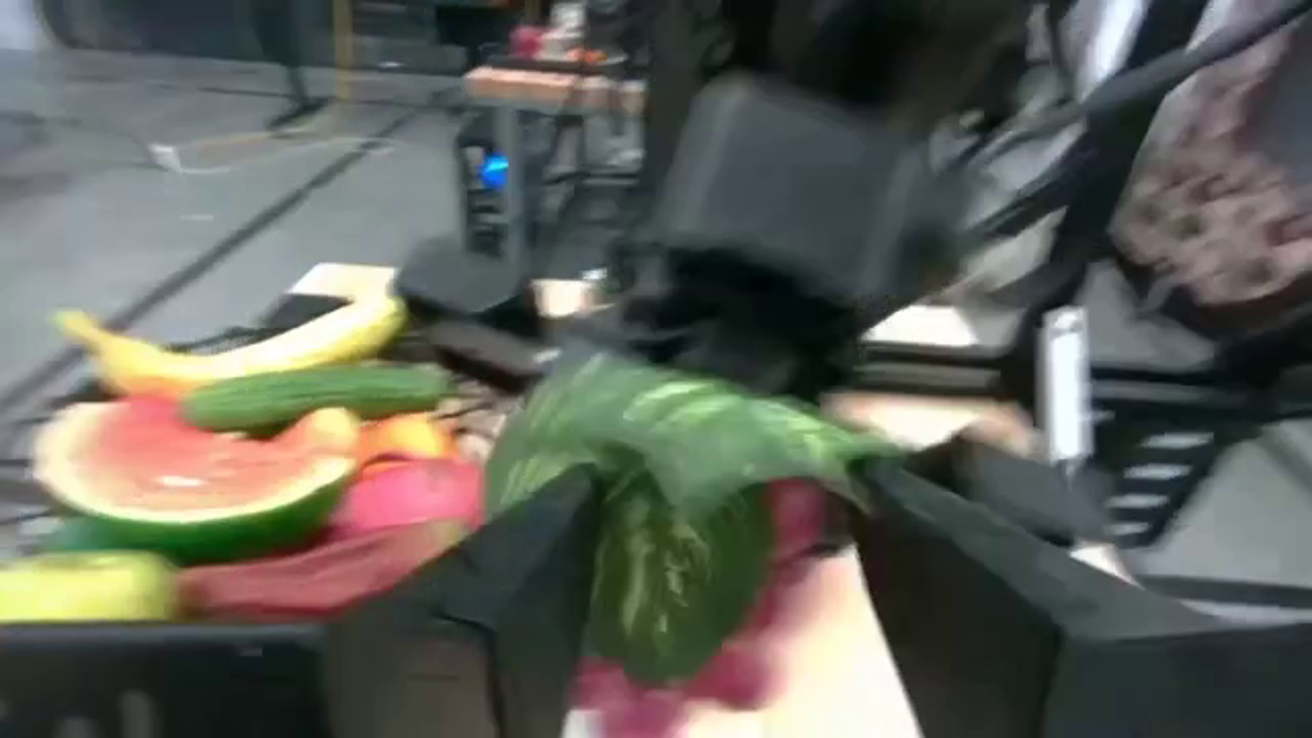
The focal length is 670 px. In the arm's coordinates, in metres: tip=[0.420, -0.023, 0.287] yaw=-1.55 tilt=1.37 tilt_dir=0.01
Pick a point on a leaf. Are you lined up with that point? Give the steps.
Leaf: pixel (677, 462)
Where the gripper would land if it went straight down: (724, 491)
Offset right in the picture ~ -0.008 m
Offset up in the picture ~ 0.002 m
Picture right, in the arm's axes = (cos(yaw), sin(yaw)) = (cos(-1.55), sin(-1.55)) = (0.021, -1.000)
Picture up, in the arm's axes = (-sin(yaw), cos(yaw)) = (1.000, 0.021)
Move = offset right * picture right + offset up * picture up = -0.008 * (0.021, -1.000) + 0.002 * (1.000, 0.021) = (0.002, 0.008) m
Target = tip + move = (0.420, -0.023) + (0.002, 0.008) = (0.422, -0.015) m
Distance to move = sqrt(0.002**2 + 0.008**2) = 0.008 m
Lined up (within 0.02 m)? 0.008 < 0.02, so yes
